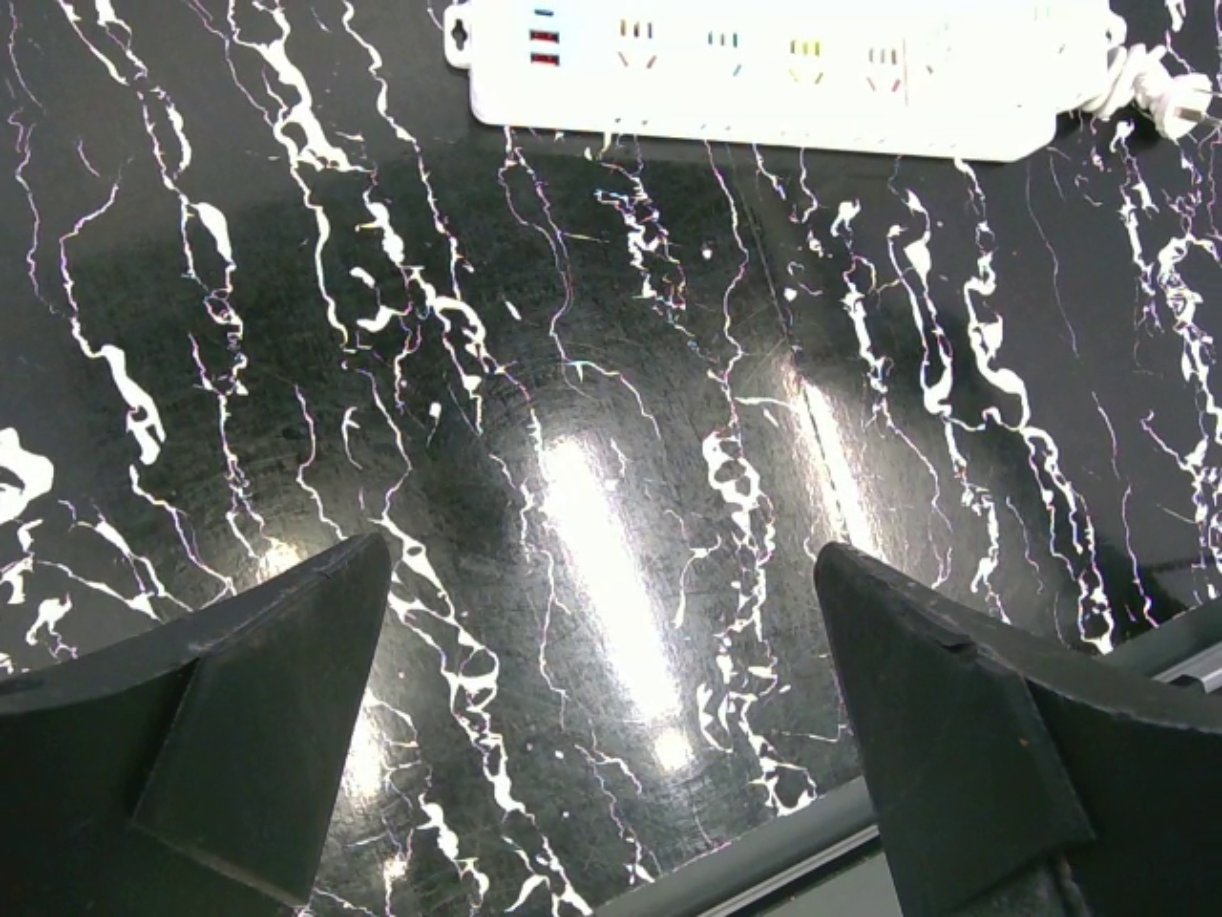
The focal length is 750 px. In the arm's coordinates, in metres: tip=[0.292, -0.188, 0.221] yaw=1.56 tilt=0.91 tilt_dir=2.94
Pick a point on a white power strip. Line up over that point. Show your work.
White power strip: pixel (930, 77)
Going straight down, the gripper lands at: (501, 515)
Offset right in the image ≈ 0.200 m
Offset up in the image ≈ 0.214 m
Image right, in the arm's axes = (cos(yaw), sin(yaw)) = (cos(1.56), sin(1.56)) = (0.011, 1.000)
Image up, in the arm's axes = (-sin(yaw), cos(yaw)) = (-1.000, 0.011)
Move = offset right × image right + offset up × image up = 0.200 × (0.011, 1.000) + 0.214 × (-1.000, 0.011) = (-0.212, 0.202) m
Target = tip + move = (0.292, -0.188) + (-0.212, 0.202) = (0.080, 0.014) m
Distance to move = √((-0.212)² + 0.202²) = 0.293 m
Lined up to begin with (within 0.02 m)? 0.293 ≥ 0.02, so no
